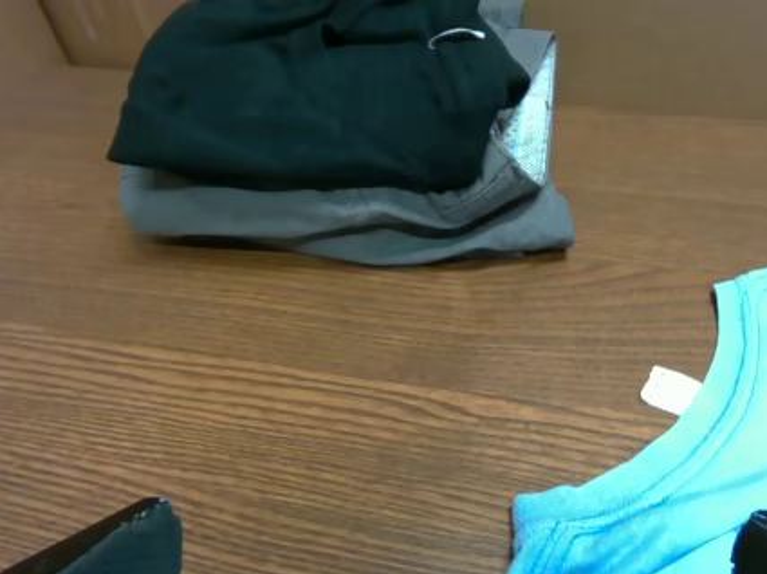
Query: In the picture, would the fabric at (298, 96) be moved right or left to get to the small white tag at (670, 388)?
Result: Right.
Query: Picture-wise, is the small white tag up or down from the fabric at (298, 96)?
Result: Down.
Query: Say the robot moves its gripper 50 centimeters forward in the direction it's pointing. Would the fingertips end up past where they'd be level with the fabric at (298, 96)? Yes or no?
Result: Yes.
